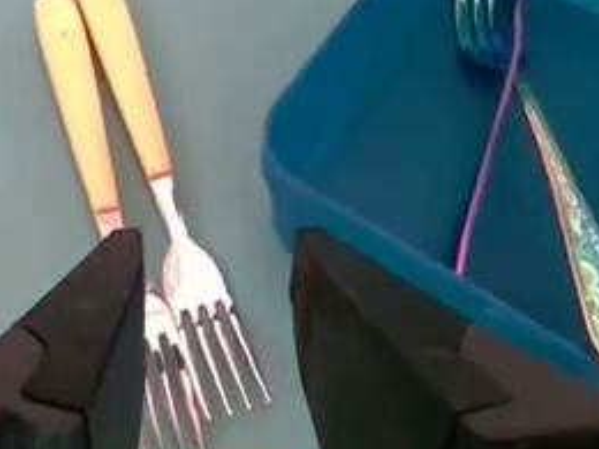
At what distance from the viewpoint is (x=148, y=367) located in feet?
0.828

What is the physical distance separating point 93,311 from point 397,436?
0.032 m

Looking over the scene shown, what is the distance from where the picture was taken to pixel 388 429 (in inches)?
3.07

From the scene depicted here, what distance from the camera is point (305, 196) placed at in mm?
229

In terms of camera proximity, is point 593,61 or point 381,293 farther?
point 593,61

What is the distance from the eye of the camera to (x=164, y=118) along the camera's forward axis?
29.7 centimetres

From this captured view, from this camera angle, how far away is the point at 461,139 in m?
0.307

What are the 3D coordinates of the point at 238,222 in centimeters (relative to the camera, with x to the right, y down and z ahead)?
(-2.4, -0.1, 28.4)

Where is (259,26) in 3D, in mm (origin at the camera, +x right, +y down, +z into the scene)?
(-18, -86, 321)

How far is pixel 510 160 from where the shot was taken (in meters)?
0.305

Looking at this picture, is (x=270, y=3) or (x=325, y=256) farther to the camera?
(x=270, y=3)

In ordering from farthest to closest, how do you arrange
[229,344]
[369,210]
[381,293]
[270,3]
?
[270,3]
[369,210]
[229,344]
[381,293]

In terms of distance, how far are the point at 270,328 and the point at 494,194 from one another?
9.8 cm

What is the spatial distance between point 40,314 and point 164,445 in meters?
0.182

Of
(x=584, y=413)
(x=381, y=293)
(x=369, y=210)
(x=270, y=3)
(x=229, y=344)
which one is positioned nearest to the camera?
(x=584, y=413)

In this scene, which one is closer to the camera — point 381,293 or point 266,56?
point 381,293

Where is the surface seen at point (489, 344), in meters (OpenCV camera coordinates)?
(0.017, 0.011, 0.076)

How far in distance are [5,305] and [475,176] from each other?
181 mm

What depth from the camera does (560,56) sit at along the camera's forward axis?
331 mm

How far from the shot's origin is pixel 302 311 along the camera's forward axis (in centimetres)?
10.1

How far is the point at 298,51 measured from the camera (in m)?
0.319

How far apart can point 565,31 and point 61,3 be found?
0.702ft

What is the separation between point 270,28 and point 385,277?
0.814ft
